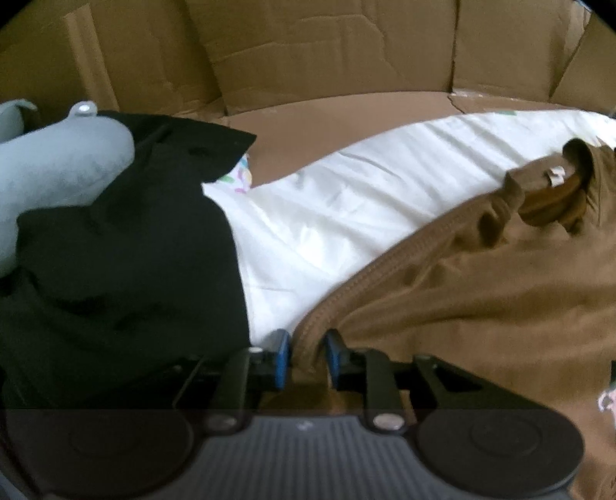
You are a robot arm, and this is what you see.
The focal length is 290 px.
3D dist the point at column 176, row 70 to the point at column 438, row 225: 32.3 cm
line length the point at column 242, row 265 to the point at column 104, row 374: 9.6 cm
depth at the point at column 511, row 244: 17.3 cm
real distance the point at column 511, row 244 to the point at column 419, row 369: 15.8 cm
